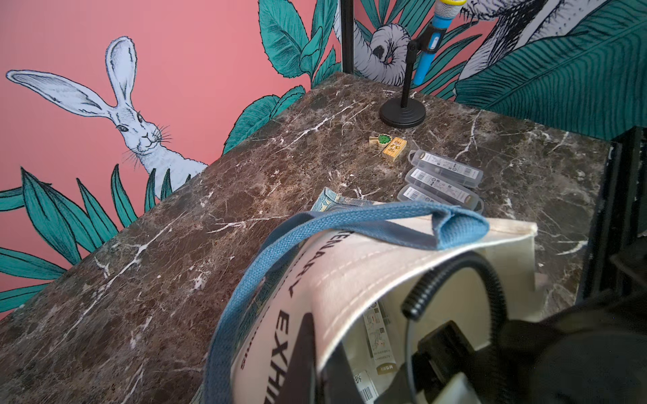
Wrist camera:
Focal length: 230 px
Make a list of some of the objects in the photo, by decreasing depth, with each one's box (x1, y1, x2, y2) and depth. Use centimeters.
black microphone stand: [379, 26, 431, 128]; 60.1 cm
small yellow box: [382, 137, 407, 162]; 53.3 cm
blue and yellow microphone: [412, 0, 467, 87]; 48.0 cm
clear plastic case: [411, 149, 483, 188]; 45.7 cm
clear plastic case: [397, 184, 452, 205]; 45.3 cm
clear plastic case: [405, 167, 484, 211]; 43.0 cm

